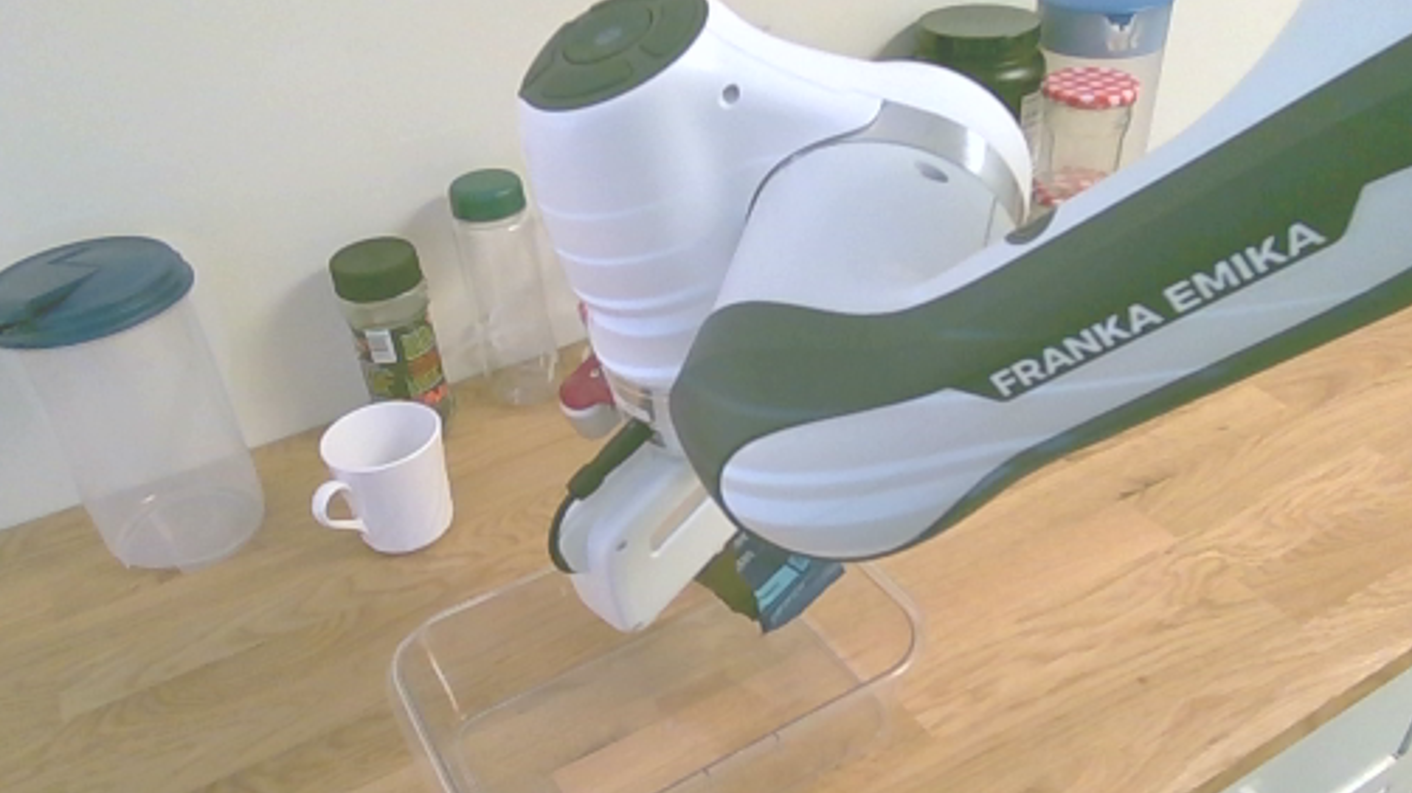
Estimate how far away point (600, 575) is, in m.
0.48
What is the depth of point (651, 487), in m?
0.47
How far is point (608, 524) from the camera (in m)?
0.47
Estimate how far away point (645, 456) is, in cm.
48.2
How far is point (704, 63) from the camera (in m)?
0.35
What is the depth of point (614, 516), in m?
0.47
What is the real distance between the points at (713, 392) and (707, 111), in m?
0.10
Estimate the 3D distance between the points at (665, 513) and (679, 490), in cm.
1.3
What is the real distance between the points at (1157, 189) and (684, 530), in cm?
29.5
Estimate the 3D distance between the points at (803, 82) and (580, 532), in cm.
21.0
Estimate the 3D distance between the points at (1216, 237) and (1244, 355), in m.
0.04
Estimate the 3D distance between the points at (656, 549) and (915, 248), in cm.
21.6
